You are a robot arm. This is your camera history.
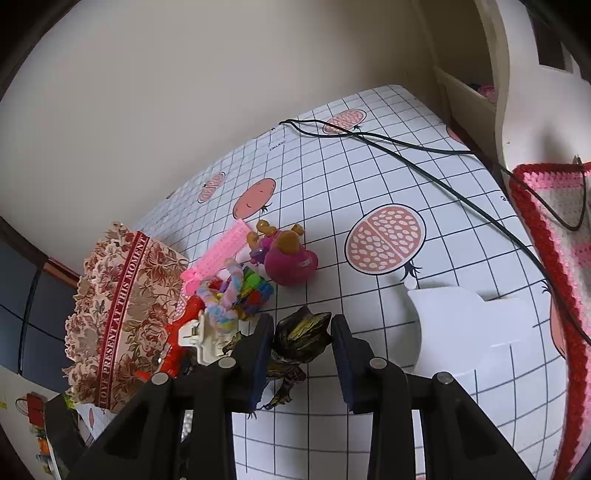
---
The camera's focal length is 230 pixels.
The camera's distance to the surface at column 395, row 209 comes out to 18.0 cm.
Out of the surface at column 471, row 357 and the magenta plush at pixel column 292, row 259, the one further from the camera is the magenta plush at pixel column 292, row 259.
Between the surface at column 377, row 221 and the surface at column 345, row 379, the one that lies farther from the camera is the surface at column 377, row 221.
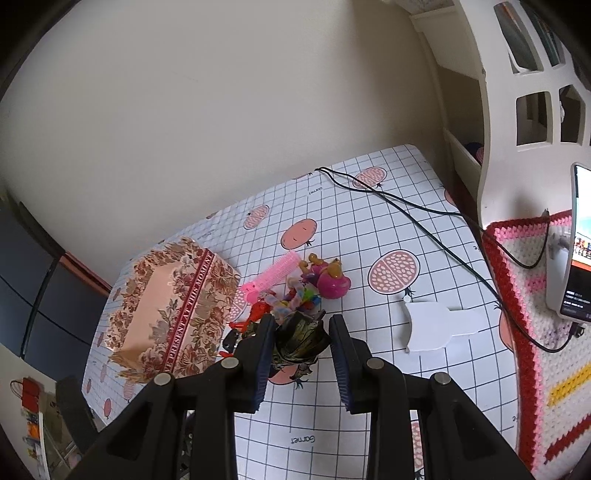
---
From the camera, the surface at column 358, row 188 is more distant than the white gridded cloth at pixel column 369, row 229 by 6.8 cm.
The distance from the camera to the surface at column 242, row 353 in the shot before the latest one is 8.4 cm.
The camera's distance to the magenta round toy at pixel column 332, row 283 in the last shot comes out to 26.4 cm.
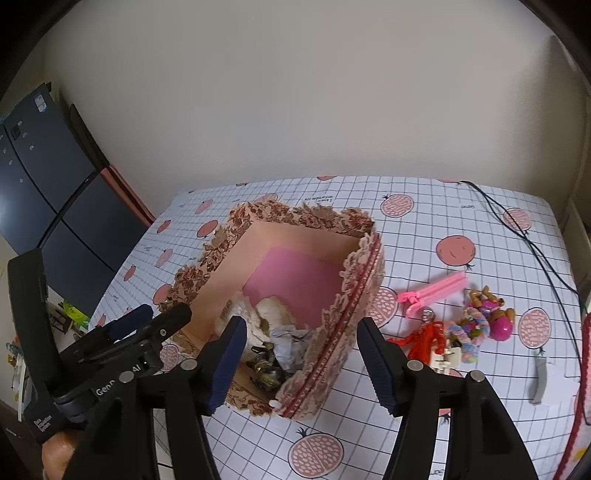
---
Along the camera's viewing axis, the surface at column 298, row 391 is 17.7 cm out.
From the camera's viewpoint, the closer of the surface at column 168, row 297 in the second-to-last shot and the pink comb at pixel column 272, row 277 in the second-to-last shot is the surface at column 168, row 297 in the second-to-last shot.
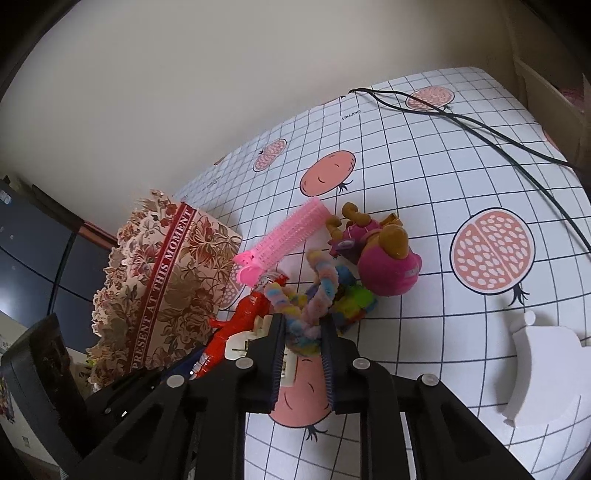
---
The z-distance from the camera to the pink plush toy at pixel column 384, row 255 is 12.0 cm.
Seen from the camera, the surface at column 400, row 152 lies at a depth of 18.9 cm.
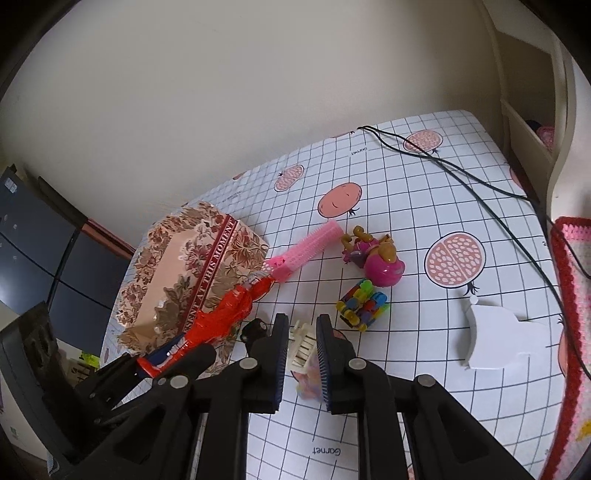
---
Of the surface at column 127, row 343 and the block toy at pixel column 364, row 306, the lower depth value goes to the block toy at pixel column 364, row 306.
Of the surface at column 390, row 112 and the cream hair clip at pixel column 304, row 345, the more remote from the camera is the surface at column 390, row 112.
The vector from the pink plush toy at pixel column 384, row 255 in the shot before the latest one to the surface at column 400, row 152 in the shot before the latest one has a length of 13.5 cm.
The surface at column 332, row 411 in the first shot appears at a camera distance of 13.0 cm.
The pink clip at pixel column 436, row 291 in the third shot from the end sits 25.3 cm from the camera.
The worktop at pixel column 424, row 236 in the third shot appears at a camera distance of 33.4 cm.
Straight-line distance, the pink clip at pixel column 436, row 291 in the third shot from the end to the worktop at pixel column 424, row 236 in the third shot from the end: 11.7 cm.
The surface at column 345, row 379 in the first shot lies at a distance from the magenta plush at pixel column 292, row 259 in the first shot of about 10.4 cm.
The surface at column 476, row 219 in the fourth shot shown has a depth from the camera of 12.5 cm.
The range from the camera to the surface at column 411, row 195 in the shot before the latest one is 16.5 cm.
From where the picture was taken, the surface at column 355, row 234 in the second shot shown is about 33.6 cm away.
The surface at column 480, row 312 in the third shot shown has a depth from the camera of 20.9 cm.
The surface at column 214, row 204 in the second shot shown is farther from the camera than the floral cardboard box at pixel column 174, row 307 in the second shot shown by 37.0 cm.
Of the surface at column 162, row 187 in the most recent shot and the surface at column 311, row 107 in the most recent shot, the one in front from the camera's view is the surface at column 311, row 107 in the most recent shot.
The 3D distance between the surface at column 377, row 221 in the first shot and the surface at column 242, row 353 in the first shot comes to 15.1 cm.
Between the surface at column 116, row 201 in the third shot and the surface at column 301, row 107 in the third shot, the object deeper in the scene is the surface at column 116, row 201 in the third shot.
